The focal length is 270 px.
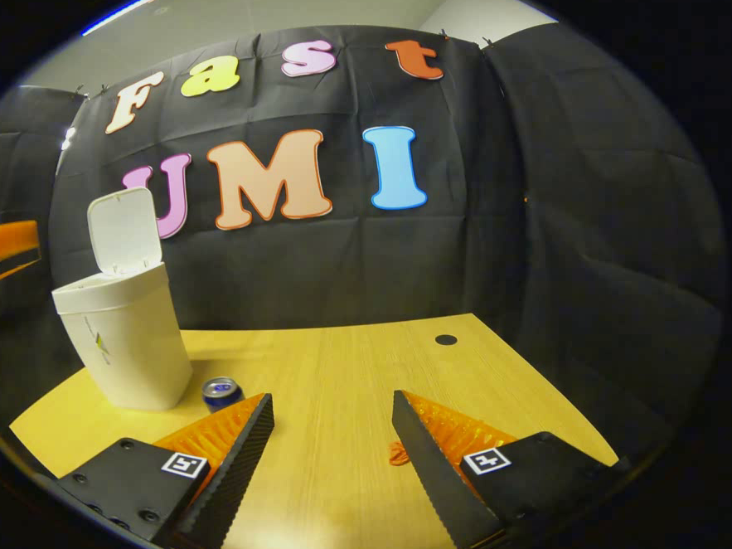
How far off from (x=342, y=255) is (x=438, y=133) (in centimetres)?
49.0

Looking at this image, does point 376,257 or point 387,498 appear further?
point 376,257

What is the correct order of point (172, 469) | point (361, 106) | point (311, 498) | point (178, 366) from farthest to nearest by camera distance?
point (361, 106)
point (178, 366)
point (311, 498)
point (172, 469)

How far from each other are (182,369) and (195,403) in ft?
0.30

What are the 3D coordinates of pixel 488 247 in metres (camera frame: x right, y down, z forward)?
(0.363, -0.097, 0.743)

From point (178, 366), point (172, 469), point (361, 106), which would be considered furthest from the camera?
point (361, 106)

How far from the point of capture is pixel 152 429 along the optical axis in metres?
0.28

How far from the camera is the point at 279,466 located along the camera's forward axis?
0.26 m

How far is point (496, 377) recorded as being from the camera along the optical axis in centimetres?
43.7

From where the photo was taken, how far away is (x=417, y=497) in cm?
20.4

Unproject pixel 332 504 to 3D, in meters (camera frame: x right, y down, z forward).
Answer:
(-0.024, 0.291, 0.196)

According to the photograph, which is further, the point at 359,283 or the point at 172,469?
the point at 359,283

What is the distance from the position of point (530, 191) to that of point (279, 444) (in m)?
0.93

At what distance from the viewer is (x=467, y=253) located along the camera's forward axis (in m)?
0.74

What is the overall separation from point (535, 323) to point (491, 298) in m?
0.19

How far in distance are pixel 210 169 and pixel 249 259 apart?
0.34 metres

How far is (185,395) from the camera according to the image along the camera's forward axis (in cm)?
39.7

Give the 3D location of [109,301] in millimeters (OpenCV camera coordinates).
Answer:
(-372, 32, 263)

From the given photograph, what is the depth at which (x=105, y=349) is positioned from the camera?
0.26 meters

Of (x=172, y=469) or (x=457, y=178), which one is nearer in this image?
(x=172, y=469)

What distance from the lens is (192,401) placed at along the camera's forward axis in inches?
14.93

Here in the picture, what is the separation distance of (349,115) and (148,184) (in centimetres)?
66.7

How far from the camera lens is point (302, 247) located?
2.364 ft
